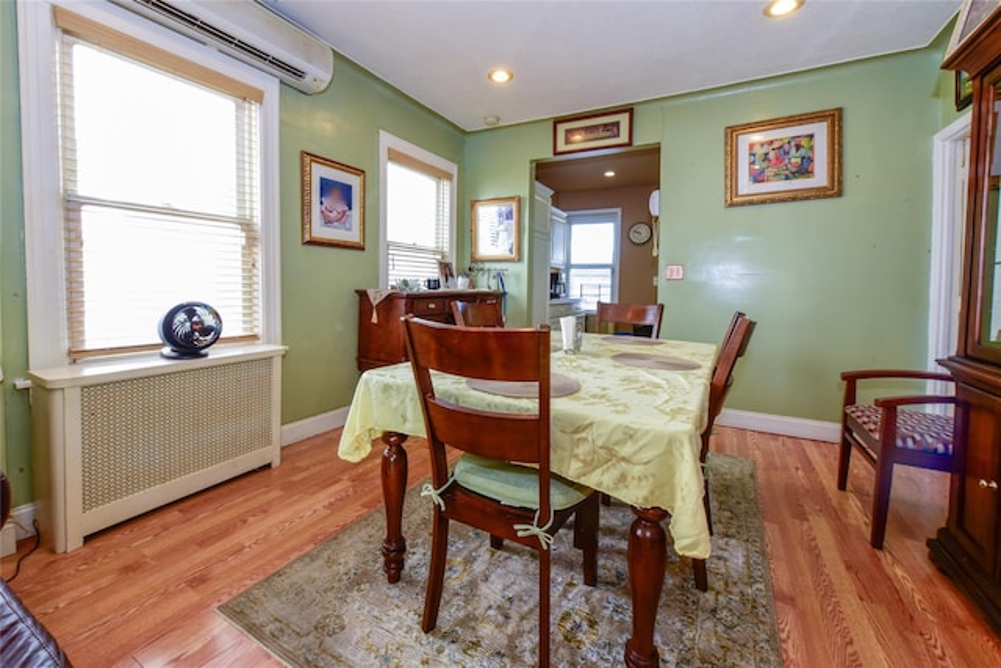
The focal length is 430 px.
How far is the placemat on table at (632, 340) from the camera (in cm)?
221.3
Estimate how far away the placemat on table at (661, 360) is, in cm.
163.7
